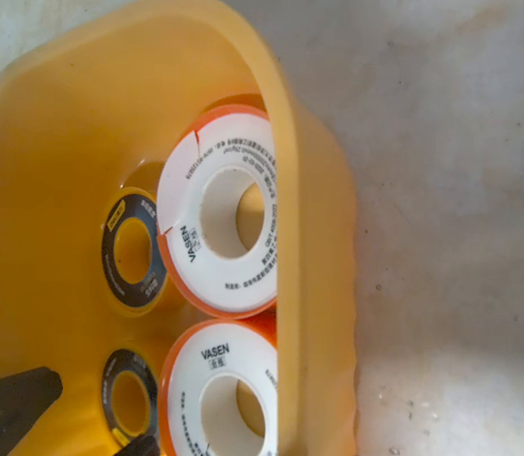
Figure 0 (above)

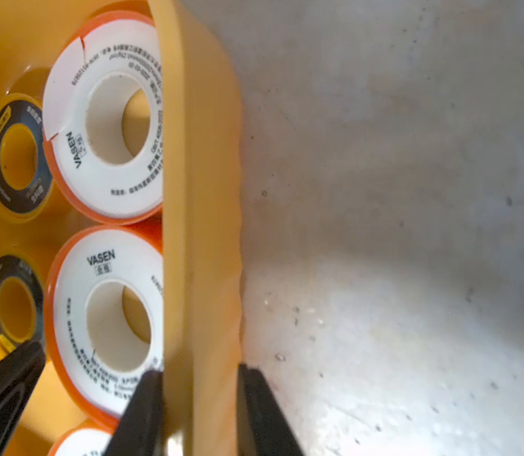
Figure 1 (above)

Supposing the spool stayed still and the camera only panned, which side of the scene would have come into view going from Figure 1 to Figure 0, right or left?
left

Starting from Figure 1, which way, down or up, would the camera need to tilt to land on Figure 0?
up

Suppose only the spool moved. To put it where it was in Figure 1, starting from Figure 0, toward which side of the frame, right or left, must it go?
left

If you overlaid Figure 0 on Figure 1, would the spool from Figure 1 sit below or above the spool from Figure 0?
above

